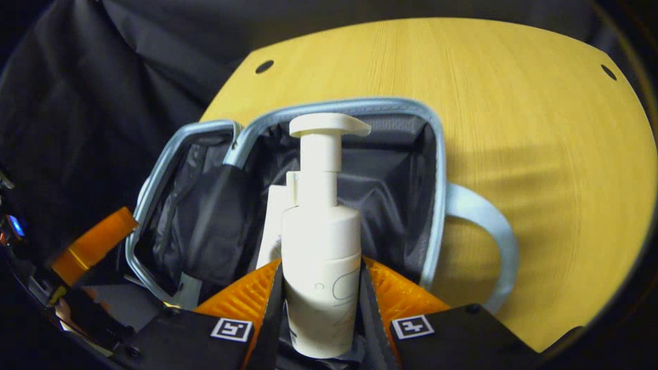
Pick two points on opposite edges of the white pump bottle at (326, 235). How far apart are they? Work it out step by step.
Real span ≈ 4.1 cm
Endpoints: (282, 232), (360, 238)
Apparent span = √((360 − 282)² + (238 − 232)²) = 78 px
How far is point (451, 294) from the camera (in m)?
0.156
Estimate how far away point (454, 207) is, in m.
0.194
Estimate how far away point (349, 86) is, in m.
0.345
